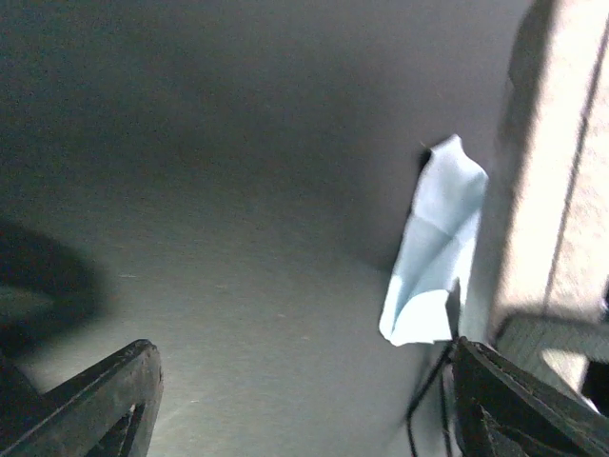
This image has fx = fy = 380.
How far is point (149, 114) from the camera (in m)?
0.106
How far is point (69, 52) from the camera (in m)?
0.091
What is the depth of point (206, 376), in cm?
13.3
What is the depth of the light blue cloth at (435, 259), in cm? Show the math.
Actual size ≈ 12.4 cm
Endpoints: (413, 342), (465, 155)
Size in pixels = √((465 − 413)² + (342 − 155)²) = 194 px
Distance = focal length × actual size / size in pixels = 380 × 12.4 / 194 = 24.3 cm
